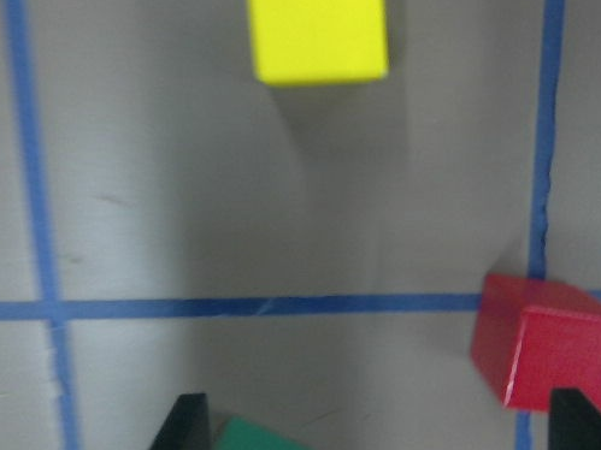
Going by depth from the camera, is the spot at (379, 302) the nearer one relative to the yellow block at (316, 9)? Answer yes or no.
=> No.
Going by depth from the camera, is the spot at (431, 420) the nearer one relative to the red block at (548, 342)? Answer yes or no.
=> No.
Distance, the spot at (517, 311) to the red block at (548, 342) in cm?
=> Straight line: 2.1 cm.
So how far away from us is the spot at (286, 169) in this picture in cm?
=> Depth: 29.3 cm.
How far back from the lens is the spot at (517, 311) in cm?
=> Somewhere near 26.8 cm.
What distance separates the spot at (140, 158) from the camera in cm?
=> Estimated at 29.1 cm.
